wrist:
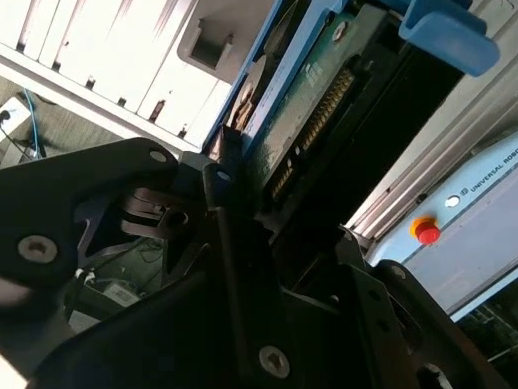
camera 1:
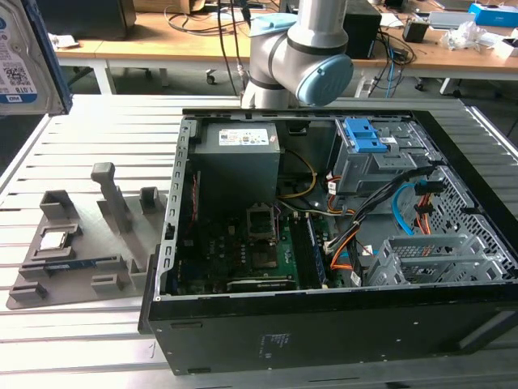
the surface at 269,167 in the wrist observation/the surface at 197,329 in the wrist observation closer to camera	The surface at 197,329 in the wrist observation
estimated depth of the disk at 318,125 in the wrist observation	108 mm
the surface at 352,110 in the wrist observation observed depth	101 mm
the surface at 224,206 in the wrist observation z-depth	107 mm
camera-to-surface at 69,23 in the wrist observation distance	409 mm
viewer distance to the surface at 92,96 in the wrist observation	452 mm
